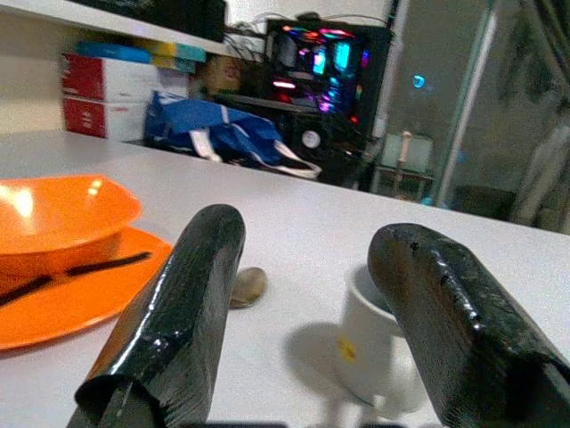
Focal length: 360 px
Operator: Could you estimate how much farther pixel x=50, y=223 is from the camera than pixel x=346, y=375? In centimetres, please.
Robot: Approx. 14.9 cm.
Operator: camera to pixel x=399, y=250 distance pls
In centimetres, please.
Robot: Approx. 8.6 cm.
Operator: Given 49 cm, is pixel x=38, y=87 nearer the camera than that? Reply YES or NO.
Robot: NO.
